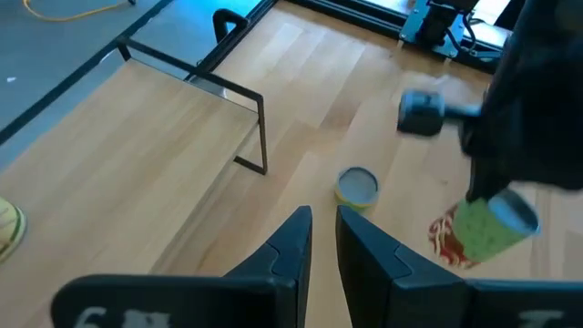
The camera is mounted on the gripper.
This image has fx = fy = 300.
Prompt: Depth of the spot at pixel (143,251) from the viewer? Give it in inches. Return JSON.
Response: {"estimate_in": 10.6}

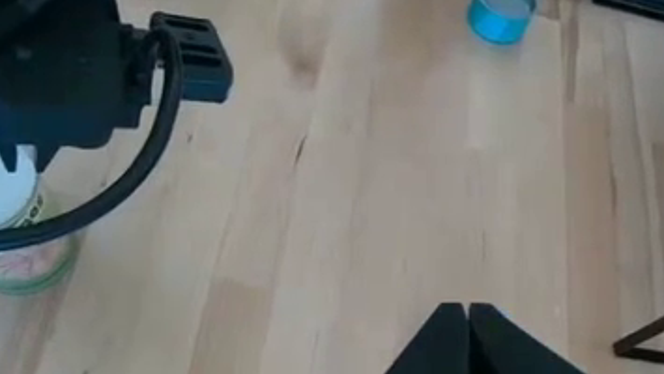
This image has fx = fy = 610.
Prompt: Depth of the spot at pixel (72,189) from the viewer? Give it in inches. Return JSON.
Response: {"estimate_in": 18.6}

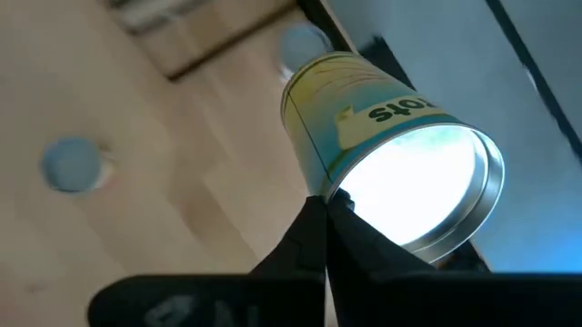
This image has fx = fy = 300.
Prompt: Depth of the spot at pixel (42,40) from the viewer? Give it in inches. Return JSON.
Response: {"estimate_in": 13.6}

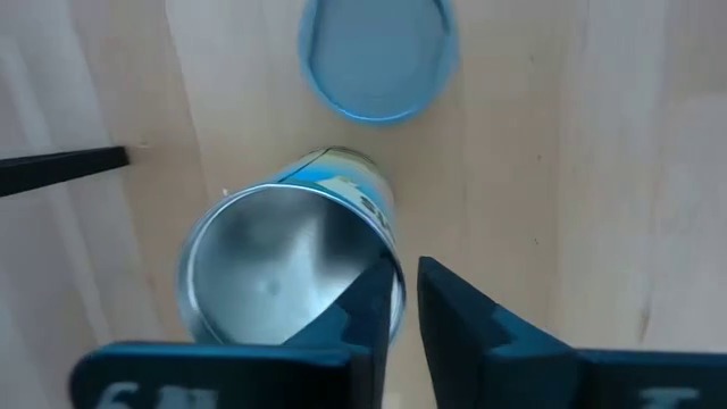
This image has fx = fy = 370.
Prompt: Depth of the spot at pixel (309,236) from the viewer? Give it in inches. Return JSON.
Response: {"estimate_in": 4.5}

